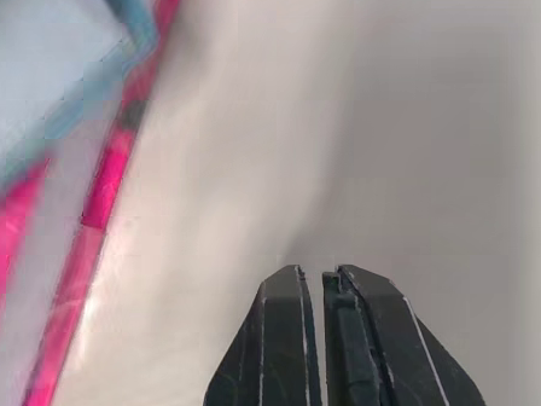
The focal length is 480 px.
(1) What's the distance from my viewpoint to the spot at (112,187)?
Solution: The camera is 4.9 inches from the spot at (112,187).
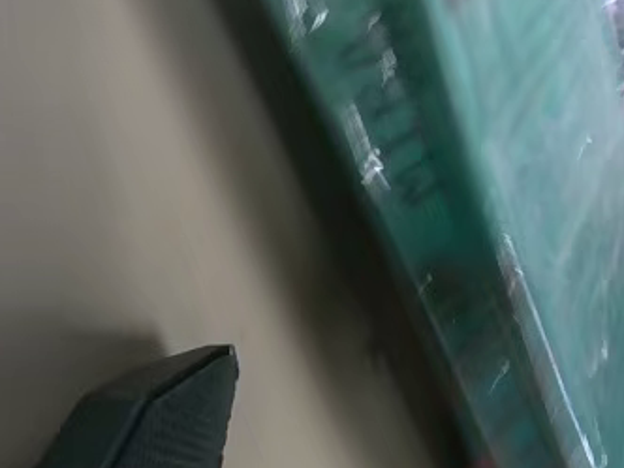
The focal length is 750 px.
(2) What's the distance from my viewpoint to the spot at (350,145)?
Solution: The camera is 4.4 inches from the spot at (350,145).
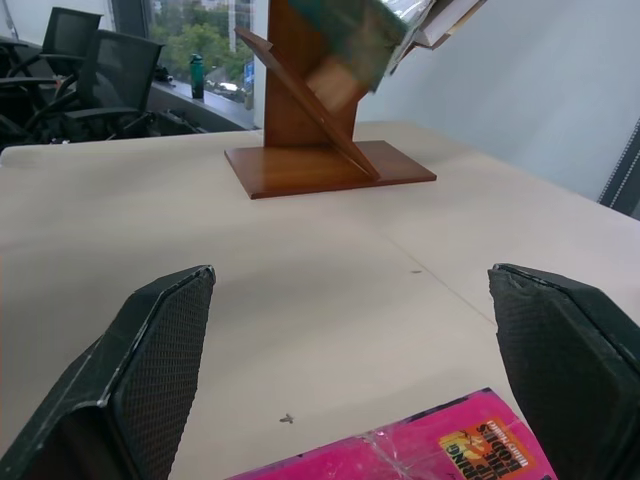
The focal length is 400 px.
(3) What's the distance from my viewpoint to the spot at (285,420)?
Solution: The camera is 9.2 inches from the spot at (285,420).
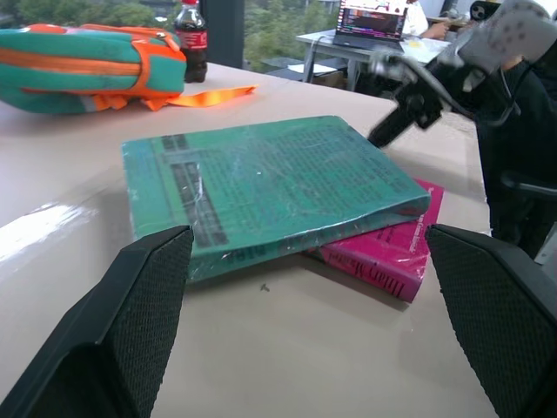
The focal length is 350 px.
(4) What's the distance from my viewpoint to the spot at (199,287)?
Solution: The camera is 9.6 inches from the spot at (199,287).
